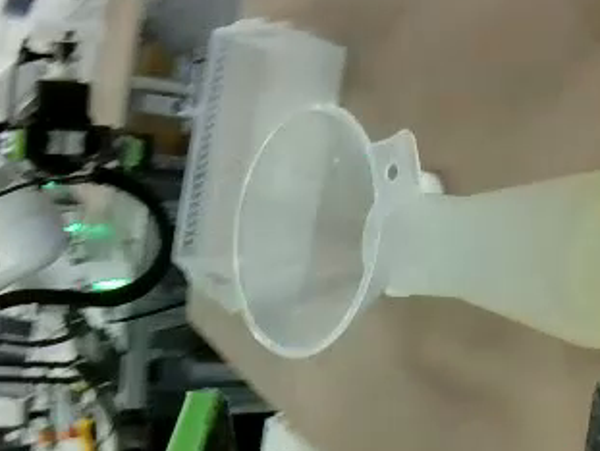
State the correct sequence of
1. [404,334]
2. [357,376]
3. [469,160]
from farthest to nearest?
[357,376] > [404,334] > [469,160]

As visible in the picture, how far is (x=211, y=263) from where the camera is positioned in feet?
2.74

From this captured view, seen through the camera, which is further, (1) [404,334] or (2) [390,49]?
(2) [390,49]

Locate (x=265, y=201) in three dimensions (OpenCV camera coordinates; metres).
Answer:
(-0.016, -0.011, 0.315)

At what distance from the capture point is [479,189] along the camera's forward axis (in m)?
0.50

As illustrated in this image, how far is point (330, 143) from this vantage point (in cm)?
28.8

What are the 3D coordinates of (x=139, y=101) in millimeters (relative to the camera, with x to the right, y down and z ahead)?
(-409, -312, 1722)

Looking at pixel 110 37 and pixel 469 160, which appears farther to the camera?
pixel 110 37

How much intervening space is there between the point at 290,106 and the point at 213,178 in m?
0.20

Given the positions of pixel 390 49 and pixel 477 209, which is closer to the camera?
pixel 477 209

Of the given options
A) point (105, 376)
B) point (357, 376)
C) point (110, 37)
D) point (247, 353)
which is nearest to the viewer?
point (357, 376)

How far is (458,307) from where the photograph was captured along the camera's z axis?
50.7 cm

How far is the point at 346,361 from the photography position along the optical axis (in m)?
0.63

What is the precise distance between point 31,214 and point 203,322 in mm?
316

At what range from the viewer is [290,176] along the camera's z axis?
310 mm

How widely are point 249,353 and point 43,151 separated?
355 mm

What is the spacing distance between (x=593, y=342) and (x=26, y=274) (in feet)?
1.99

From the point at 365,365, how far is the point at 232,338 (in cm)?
29.4

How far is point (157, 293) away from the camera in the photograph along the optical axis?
184.0cm

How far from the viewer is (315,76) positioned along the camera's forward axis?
0.67 metres

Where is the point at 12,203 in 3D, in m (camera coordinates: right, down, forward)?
(-0.312, -0.024, 0.713)

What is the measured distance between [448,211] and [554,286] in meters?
0.07

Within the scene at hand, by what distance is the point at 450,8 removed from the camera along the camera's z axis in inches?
21.50
